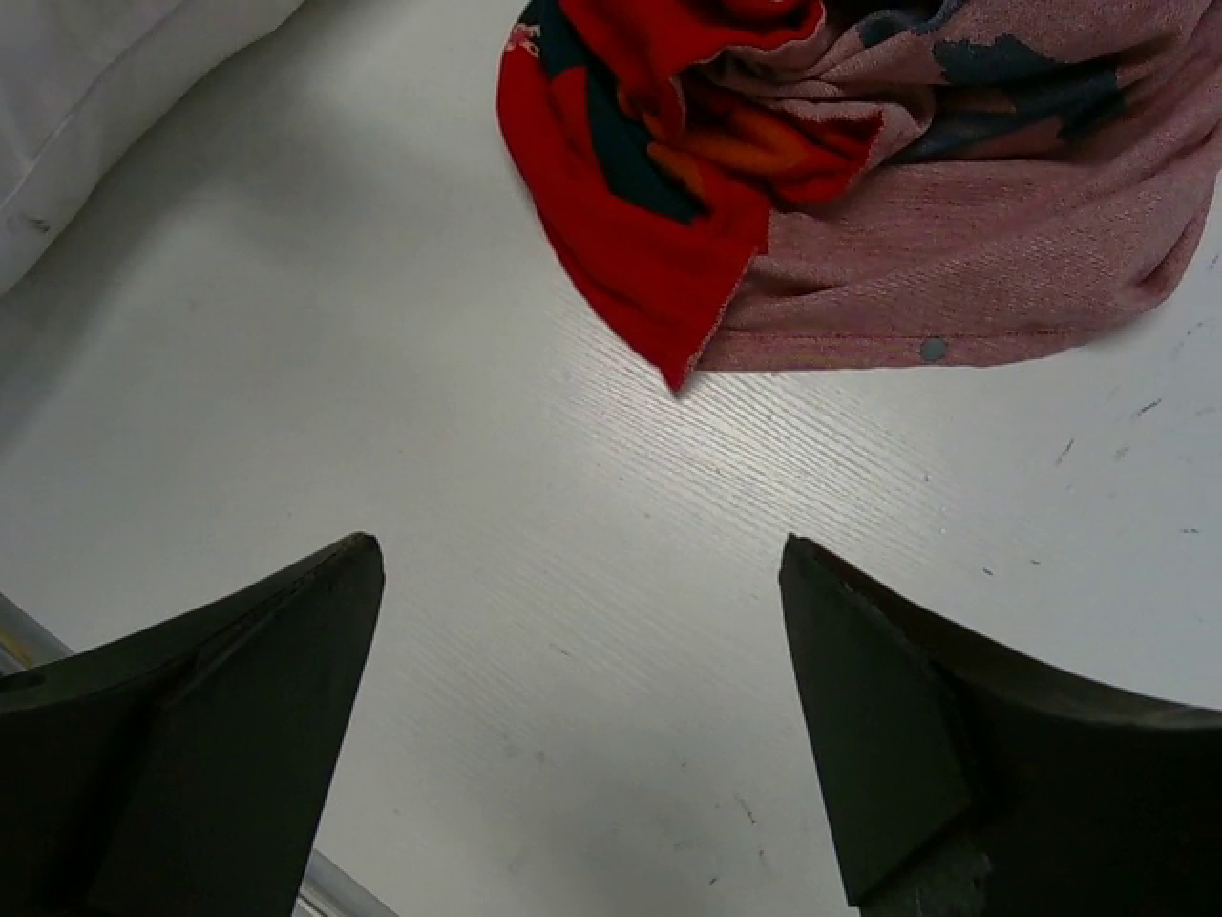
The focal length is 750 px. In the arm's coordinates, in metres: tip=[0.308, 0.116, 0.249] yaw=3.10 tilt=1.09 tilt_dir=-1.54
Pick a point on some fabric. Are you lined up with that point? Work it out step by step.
Fabric: pixel (774, 182)
Spot straight below the gripper: (667, 593)
Offset right in the picture ≈ 0.059 m
Offset up in the picture ≈ 0.205 m
Picture right, in the arm's axes = (cos(yaw), sin(yaw)) = (cos(3.10), sin(3.10)) = (-0.999, 0.042)
Picture up, in the arm's axes = (-sin(yaw), cos(yaw)) = (-0.042, -0.999)
Move = offset right × picture right + offset up × picture up = 0.059 × (-0.999, 0.042) + 0.205 × (-0.042, -0.999) = (-0.068, -0.202) m
Target = tip + move = (0.308, 0.116) + (-0.068, -0.202) = (0.240, -0.086) m
Length of the move = √((-0.068)² + (-0.202)²) = 0.213 m
Lined up (within 0.02 m)? 0.213 ≥ 0.02, so no
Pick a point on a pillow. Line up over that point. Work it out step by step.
Pillow: pixel (90, 71)
Spot straight below the gripper: (667, 593)
Offset right in the picture ≈ -0.281 m
Offset up in the picture ≈ 0.256 m
Picture right, in the arm's axes = (cos(yaw), sin(yaw)) = (cos(3.10), sin(3.10)) = (-0.999, 0.042)
Picture up, in the arm's axes = (-sin(yaw), cos(yaw)) = (-0.042, -0.999)
Move = offset right × picture right + offset up × picture up = -0.281 × (-0.999, 0.042) + 0.256 × (-0.042, -0.999) = (0.270, -0.268) m
Target = tip + move = (0.308, 0.116) + (0.270, -0.268) = (0.578, -0.152) m
Length of the move = √(0.270² + (-0.268)²) = 0.380 m
Lined up before the move (within 0.02 m)? 0.380 ≥ 0.02, so no
